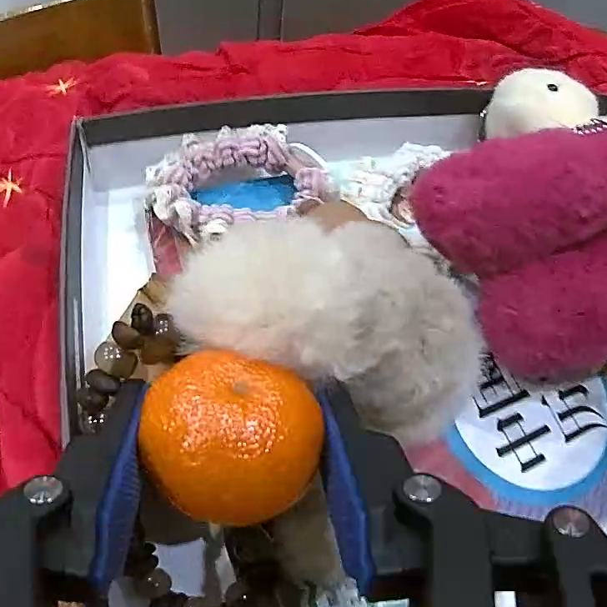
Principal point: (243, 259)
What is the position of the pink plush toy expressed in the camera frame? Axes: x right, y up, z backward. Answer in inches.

(4.5, 0.2, -5.3)

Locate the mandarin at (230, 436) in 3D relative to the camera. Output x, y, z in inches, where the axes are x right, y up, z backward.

(0.0, -1.3, -3.6)

